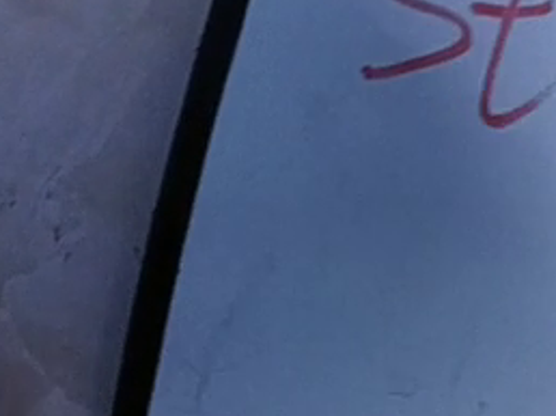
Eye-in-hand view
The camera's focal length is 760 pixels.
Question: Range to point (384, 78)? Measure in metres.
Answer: 0.136

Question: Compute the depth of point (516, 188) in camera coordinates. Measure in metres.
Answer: 0.140

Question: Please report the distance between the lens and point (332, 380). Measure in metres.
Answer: 0.130

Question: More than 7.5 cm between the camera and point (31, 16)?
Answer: Yes.

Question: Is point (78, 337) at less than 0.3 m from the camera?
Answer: Yes.

